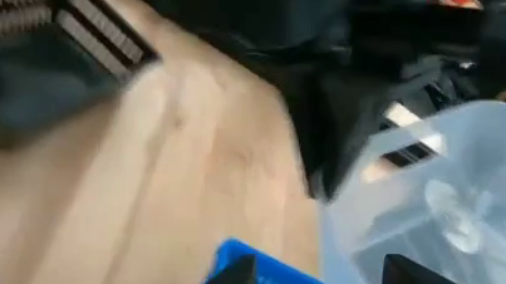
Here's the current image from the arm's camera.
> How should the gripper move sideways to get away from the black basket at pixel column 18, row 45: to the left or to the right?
Right.
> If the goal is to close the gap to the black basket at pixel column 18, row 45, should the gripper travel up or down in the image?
Up.
